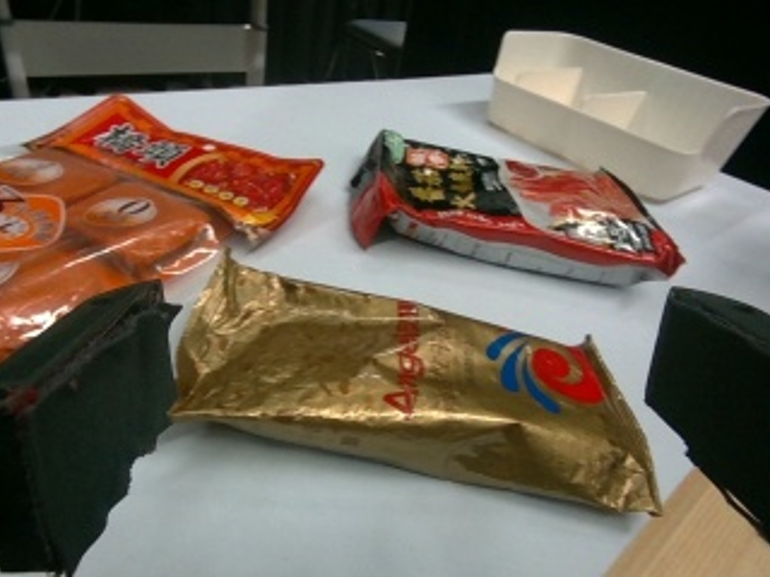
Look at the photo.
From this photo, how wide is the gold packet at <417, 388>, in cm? 7.0 cm
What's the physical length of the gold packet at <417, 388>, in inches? 7.6 in
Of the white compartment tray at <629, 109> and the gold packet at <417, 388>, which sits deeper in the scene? the white compartment tray
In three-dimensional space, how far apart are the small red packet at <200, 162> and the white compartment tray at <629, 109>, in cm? 45.2 cm
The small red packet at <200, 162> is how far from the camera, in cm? 35.9 cm
